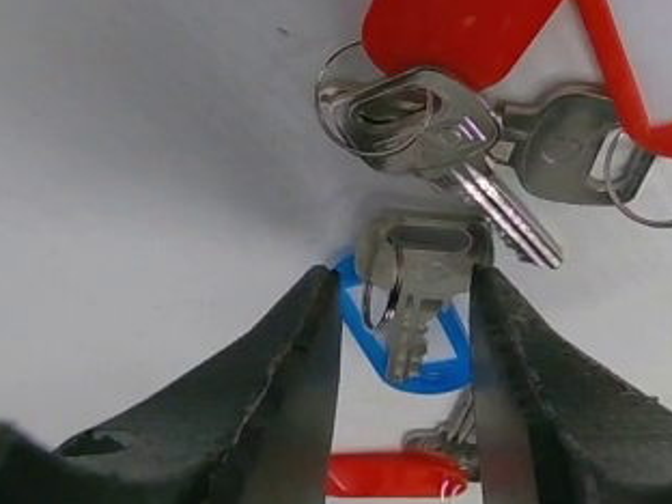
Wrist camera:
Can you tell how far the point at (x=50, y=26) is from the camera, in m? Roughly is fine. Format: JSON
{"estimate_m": 0.13}
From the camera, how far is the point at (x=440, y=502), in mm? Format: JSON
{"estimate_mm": 244}
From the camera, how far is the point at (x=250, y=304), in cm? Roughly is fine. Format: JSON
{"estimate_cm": 18}
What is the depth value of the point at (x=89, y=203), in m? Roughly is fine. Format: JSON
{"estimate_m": 0.16}
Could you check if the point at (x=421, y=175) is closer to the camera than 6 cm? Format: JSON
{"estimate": false}
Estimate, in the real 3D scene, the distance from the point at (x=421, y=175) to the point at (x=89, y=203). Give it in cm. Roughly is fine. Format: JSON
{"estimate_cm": 7}
